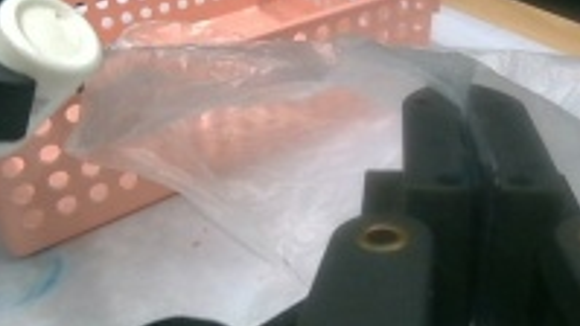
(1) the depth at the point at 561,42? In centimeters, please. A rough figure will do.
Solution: 49
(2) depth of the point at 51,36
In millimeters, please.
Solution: 196
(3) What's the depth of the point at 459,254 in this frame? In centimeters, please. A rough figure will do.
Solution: 8
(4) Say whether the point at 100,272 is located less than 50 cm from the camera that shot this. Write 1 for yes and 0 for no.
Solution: 1
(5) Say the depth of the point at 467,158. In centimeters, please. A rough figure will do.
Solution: 9
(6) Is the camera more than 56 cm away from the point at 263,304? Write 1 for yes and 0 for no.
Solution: 0
